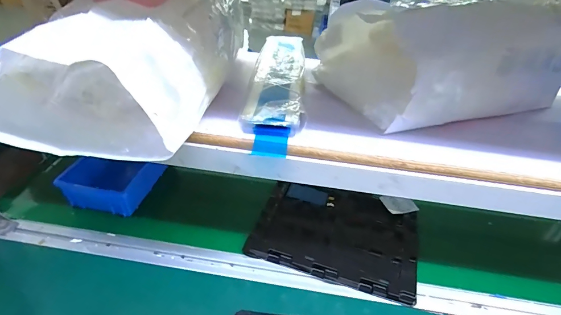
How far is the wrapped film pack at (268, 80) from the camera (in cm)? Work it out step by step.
Opposite edges: (294, 36), (270, 126)
Physical size ~ 15.0 cm
Apparent size = sqrt((294 - 270)**2 + (126 - 36)**2) = 93 px
Focal length ~ 330 px
Distance from the camera = focal length * physical size / apparent size = 330 * 15.0 / 93 = 53.2 cm
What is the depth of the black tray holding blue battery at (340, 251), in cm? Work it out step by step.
Opposite edges: (244, 242), (416, 293)
Physical size ~ 32.3 cm
Apparent size = sqrt((416 - 244)**2 + (293 - 242)**2) = 179 px
Distance from the camera = focal length * physical size / apparent size = 330 * 32.3 / 179 = 59.5 cm
